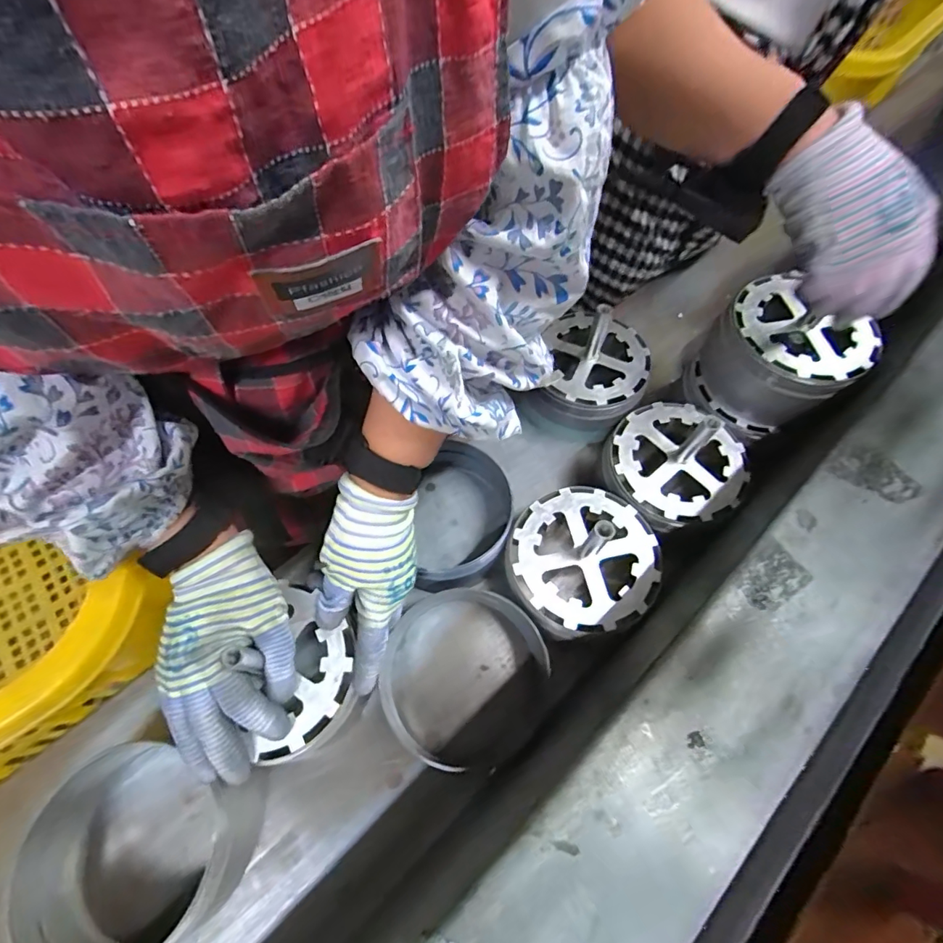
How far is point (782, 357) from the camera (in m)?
0.417
